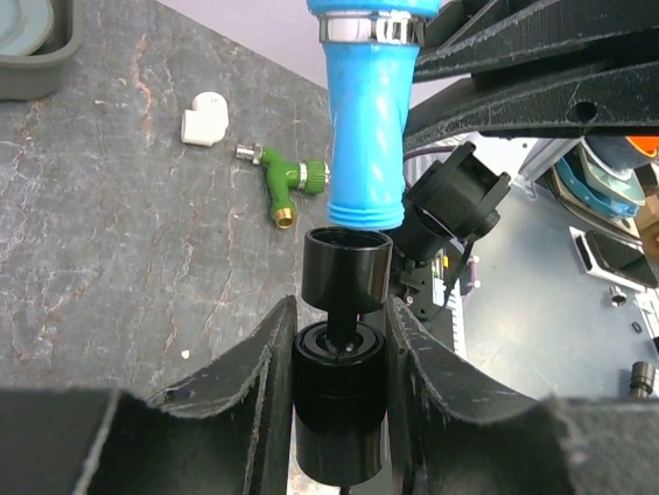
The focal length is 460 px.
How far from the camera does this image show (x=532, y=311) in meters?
0.598

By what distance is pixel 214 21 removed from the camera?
2.200ft

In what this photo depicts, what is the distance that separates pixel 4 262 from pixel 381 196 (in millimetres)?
351

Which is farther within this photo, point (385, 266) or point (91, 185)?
point (91, 185)

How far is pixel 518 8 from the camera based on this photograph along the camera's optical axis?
0.551 feet

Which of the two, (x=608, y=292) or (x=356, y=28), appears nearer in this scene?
(x=356, y=28)

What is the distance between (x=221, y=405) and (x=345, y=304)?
0.178ft

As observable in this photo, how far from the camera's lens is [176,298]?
0.394m

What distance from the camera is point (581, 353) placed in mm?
594

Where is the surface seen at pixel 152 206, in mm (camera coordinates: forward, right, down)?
(436, -166, -39)

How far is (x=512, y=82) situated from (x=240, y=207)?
36.7cm

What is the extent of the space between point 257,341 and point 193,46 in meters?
0.594

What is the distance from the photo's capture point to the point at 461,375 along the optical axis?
0.083 m

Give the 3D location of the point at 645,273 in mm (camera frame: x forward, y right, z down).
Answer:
(768, 551, 46)

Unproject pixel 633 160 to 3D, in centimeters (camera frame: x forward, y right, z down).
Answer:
(76.5, 52.8, -15.1)

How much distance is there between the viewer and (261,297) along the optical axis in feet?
1.416

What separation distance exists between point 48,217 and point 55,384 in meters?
0.143

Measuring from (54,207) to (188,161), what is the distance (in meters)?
0.138

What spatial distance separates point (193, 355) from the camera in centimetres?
37.3

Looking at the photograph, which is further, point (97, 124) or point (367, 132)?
point (97, 124)

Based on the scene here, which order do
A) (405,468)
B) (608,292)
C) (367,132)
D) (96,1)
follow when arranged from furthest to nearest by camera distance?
(608,292) > (96,1) > (367,132) > (405,468)

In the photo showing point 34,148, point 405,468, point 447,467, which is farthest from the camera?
point 34,148

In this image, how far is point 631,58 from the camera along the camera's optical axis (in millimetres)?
138
